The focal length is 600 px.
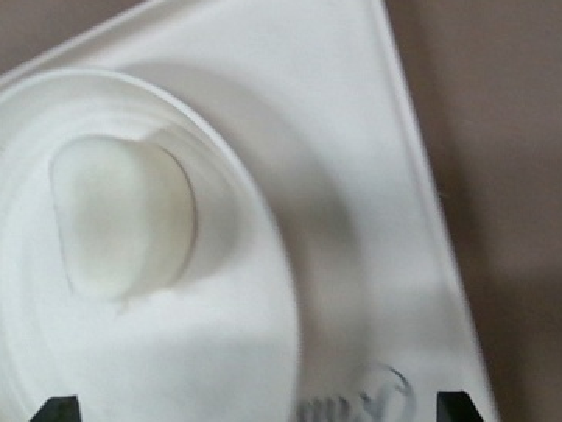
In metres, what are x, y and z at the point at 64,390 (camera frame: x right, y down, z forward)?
(-0.102, 0.084, 0.289)

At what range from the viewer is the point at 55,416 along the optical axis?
5.44 inches

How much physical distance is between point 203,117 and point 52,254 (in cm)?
10.6

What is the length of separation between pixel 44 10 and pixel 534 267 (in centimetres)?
24.6

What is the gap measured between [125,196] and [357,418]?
0.12 metres

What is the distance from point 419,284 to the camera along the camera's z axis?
0.679 feet

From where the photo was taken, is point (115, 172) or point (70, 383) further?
point (70, 383)

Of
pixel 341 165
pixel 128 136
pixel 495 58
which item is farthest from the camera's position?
pixel 128 136

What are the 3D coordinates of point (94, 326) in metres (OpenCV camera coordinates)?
(-0.085, 0.052, 0.278)

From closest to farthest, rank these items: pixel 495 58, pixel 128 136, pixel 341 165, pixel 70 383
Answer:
pixel 495 58
pixel 341 165
pixel 128 136
pixel 70 383

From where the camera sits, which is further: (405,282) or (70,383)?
(70,383)

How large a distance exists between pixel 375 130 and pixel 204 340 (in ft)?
0.36

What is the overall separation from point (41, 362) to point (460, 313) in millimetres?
201

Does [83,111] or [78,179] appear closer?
[78,179]

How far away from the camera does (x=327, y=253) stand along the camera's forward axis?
0.22m

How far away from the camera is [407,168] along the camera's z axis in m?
0.21

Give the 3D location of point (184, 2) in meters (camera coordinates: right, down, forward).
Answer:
(-0.039, -0.085, 0.242)

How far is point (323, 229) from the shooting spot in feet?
0.73

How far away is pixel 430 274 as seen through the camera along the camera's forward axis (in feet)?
0.67

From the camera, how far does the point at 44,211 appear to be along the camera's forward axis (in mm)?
288

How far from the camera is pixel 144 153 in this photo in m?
0.24

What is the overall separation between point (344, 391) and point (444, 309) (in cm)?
5.0

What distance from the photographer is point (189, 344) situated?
25.3cm
